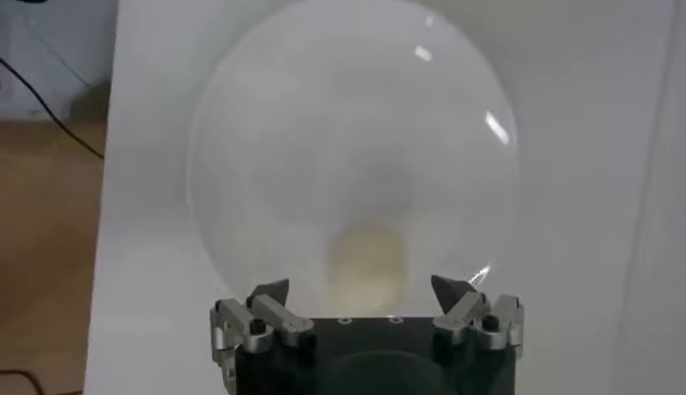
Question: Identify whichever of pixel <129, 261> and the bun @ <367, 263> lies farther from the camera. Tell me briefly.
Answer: The bun @ <367, 263>.

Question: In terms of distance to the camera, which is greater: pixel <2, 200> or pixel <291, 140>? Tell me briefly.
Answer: Pixel <2, 200> is further away.

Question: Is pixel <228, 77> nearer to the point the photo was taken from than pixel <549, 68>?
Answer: Yes

